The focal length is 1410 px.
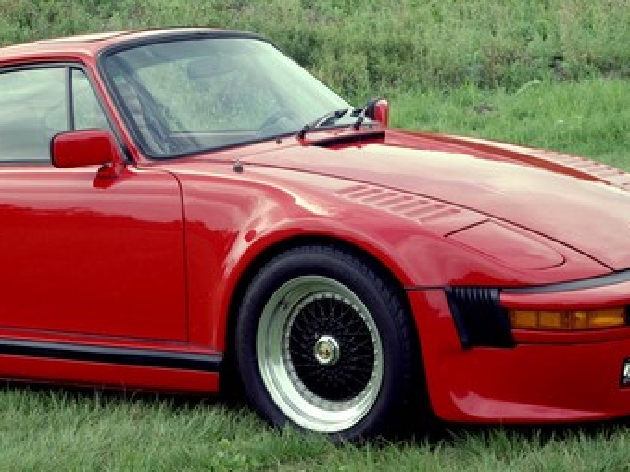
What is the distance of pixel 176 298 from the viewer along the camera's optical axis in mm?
4945

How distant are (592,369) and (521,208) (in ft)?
2.13

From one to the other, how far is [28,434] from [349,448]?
3.87 feet

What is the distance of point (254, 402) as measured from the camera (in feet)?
15.7

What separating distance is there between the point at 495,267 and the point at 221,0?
1583 cm

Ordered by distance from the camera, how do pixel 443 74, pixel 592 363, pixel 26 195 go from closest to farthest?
pixel 592 363
pixel 26 195
pixel 443 74

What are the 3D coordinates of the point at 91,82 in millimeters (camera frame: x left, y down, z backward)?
(858, -591, -5358)

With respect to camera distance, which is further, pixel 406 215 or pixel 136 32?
pixel 136 32

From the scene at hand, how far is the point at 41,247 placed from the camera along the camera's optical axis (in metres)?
5.26

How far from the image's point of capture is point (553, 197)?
4.91m

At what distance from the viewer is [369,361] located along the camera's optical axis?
15.1 ft

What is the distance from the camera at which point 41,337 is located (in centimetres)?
532

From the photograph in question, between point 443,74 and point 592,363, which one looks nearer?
point 592,363

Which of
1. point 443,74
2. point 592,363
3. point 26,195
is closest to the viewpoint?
point 592,363

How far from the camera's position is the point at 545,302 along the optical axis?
4304 millimetres

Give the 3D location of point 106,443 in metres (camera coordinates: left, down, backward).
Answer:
(0.69, 0.69, -4.68)

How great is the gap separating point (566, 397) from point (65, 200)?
1980 millimetres

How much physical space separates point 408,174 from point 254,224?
590 mm

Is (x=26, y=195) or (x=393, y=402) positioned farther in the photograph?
(x=26, y=195)

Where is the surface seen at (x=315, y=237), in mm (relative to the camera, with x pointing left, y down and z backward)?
(-2, 6, -4645)

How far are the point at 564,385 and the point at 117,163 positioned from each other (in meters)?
1.82

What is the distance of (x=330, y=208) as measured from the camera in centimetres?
462

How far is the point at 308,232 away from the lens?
459 cm
